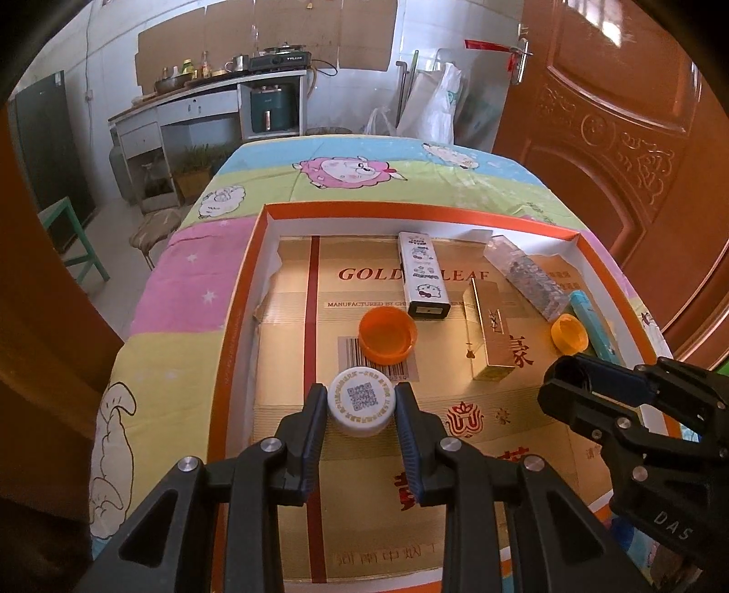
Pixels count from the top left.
With x growing to the right, is centre_x minus the gold box @ (489, 338)'s x greater than zero? no
Which vertical rule-of-thirds line is the gold box @ (489, 338) nearer to: right or left? right
